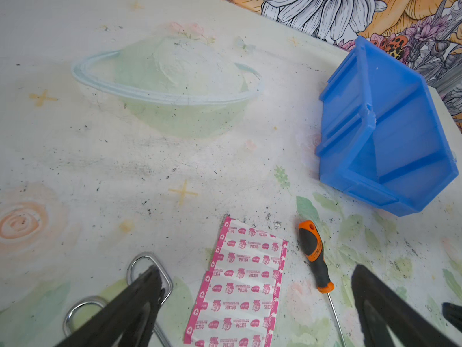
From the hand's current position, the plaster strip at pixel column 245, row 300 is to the left.
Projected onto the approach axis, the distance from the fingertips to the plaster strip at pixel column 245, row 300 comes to 6.8 cm.
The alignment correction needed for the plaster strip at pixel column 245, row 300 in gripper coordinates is 1.3 cm to the left and 12.9 cm down.
